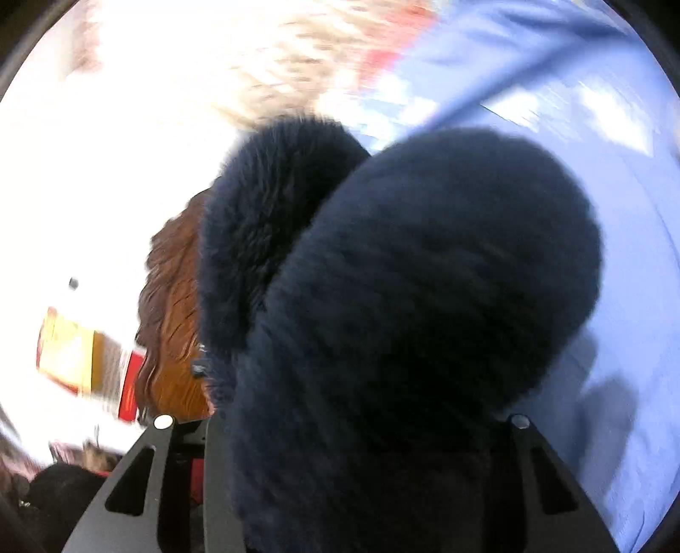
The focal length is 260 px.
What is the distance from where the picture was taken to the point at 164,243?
38.52 inches

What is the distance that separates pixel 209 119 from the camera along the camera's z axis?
4.099 ft

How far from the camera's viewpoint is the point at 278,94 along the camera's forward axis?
1.15 m

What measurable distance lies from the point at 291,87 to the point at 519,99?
1312mm

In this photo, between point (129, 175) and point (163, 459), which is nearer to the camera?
point (163, 459)

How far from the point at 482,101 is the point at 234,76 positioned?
54.98 inches

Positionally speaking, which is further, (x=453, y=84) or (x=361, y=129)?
(x=361, y=129)

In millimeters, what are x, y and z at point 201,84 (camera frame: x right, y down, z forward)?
(-821, -1203, 1013)

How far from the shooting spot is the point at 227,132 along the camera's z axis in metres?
1.31

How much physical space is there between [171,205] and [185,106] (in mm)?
732

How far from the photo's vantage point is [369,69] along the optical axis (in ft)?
1.60

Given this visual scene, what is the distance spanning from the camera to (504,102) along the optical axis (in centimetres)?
26.6

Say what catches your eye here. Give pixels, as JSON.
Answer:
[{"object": "blue sheet", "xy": [629, 254]}]

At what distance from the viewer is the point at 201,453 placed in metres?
0.07

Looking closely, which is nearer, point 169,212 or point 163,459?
point 163,459

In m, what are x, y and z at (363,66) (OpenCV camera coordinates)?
(0.059, -0.592, 0.503)

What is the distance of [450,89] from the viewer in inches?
12.96

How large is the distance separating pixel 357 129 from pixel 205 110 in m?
1.33
